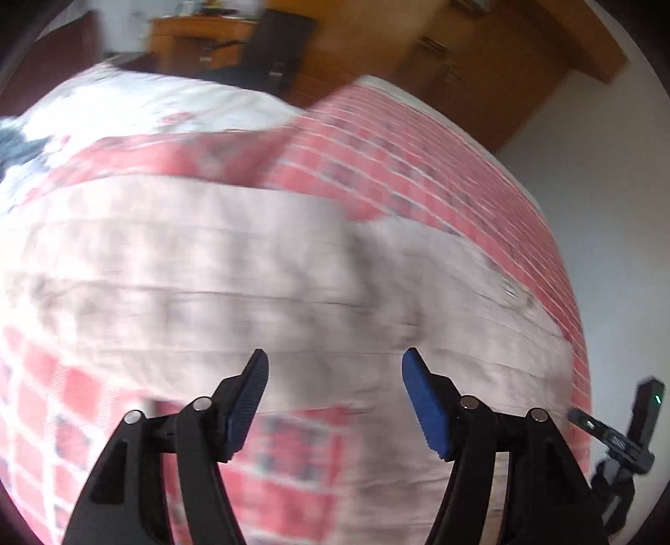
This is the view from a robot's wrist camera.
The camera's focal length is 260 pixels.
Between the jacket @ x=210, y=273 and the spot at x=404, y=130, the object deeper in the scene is the spot at x=404, y=130.
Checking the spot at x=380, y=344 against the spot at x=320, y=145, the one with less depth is the spot at x=380, y=344.
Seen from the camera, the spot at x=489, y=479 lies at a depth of 39 millimeters.
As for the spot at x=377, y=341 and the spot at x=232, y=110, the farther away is the spot at x=232, y=110.
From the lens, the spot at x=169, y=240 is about 158 millimeters away.
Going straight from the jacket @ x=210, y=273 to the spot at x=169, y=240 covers 42 millimeters.
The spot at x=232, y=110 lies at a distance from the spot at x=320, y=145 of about 791 millimeters.
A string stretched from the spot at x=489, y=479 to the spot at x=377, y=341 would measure 157 millimeters.
